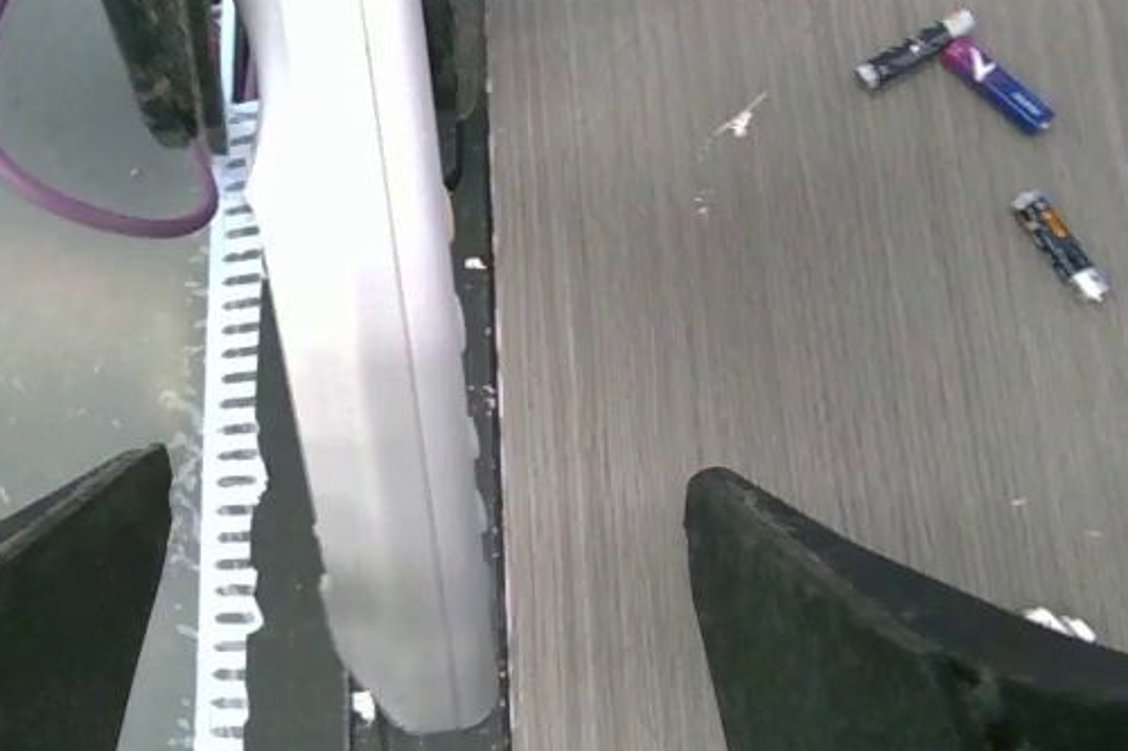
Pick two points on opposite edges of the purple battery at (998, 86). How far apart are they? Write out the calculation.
Real size ≈ 4.5 cm
Edges: (948, 45), (1046, 127)
Apparent size = √((1046 - 948)² + (127 - 45)²) = 128 px
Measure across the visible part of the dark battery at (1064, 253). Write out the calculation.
Real size ≈ 4.3 cm
Edges: (1021, 194), (1099, 302)
Apparent size = √((1099 - 1021)² + (302 - 194)²) = 133 px
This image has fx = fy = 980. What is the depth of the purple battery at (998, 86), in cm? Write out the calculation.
Depth = focal length × real size / apparent size = 980 × 4.5 / 128 = 34.5 cm
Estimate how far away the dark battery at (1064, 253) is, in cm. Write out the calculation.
Depth = focal length × real size / apparent size = 980 × 4.3 / 133 = 31.7 cm
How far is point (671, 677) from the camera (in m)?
0.34
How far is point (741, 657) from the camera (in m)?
0.12
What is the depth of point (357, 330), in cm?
9.9
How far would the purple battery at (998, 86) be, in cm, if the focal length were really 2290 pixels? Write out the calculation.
Depth = focal length × real size / apparent size = 2290 × 4.5 / 128 = 80.5 cm
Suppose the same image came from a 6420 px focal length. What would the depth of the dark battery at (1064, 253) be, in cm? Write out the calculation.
Depth = focal length × real size / apparent size = 6420 × 4.3 / 133 = 207.6 cm
